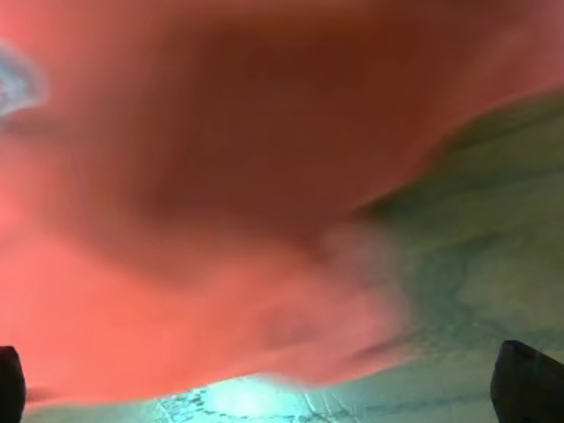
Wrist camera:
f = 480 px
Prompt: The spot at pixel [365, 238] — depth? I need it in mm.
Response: 168 mm

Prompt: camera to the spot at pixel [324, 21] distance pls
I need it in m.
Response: 0.162 m

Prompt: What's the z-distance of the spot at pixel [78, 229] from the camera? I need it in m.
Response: 0.172 m

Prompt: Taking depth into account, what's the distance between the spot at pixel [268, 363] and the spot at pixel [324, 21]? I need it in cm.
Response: 12.1 cm

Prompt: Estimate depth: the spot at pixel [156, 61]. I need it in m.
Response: 0.165 m

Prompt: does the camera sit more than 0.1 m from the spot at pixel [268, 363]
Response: Yes

